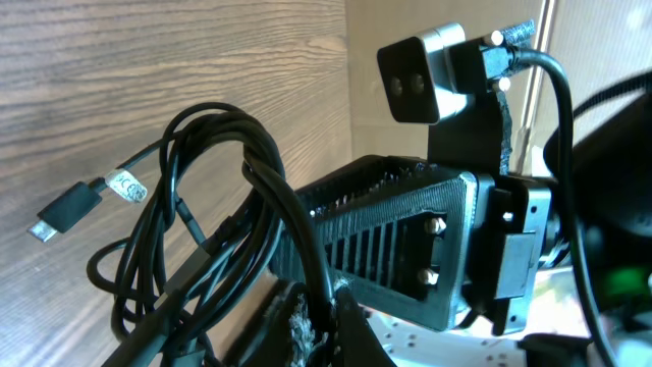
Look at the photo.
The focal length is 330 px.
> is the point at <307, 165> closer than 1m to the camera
Yes
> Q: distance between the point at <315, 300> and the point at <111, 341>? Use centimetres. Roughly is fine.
29cm
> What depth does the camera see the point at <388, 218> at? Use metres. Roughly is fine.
0.12m
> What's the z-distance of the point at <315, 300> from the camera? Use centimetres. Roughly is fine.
9cm
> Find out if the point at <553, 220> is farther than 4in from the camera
Yes
